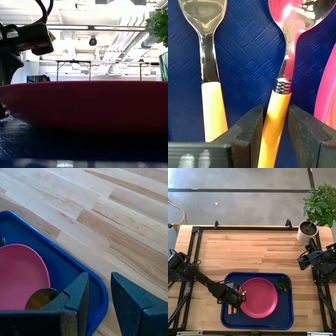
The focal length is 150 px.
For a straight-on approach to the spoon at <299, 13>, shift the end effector 1 centimeter to the right and 6 centimeters up.
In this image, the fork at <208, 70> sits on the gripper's left.
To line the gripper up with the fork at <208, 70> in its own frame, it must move 3 centimeters up.
